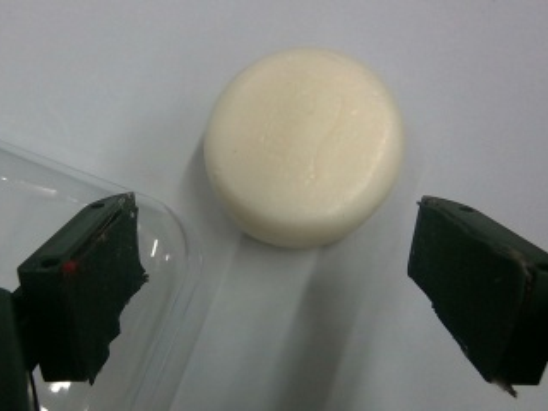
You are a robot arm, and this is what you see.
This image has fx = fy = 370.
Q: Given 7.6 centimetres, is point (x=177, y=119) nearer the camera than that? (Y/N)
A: N.
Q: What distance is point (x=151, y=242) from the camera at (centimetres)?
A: 14.7 centimetres.
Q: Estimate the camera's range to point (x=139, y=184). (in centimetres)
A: 15.3 centimetres.
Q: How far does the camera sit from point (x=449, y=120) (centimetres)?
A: 15.8 centimetres.
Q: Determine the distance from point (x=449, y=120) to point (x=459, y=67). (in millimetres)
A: 25 millimetres.
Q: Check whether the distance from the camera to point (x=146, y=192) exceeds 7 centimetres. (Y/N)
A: Y.
